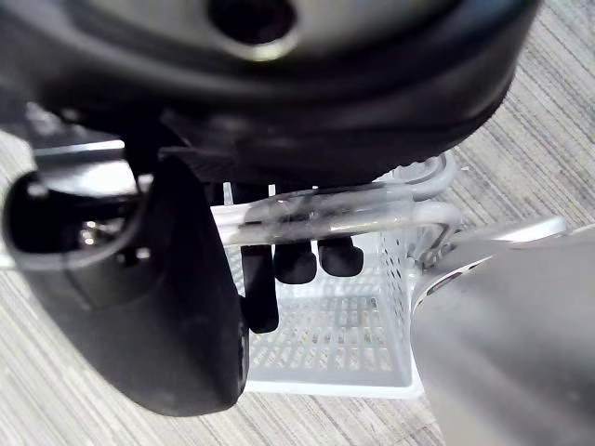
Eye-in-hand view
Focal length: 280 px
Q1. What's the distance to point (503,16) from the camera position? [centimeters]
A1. About 4.4 centimeters.

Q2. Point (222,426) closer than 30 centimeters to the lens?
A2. No.

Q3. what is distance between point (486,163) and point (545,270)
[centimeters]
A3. About 56.6 centimeters.

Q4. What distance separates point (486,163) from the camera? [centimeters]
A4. About 56.9 centimeters.

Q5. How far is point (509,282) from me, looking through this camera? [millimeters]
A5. About 107 millimeters.

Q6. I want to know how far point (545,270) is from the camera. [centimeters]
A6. About 10.2 centimeters.

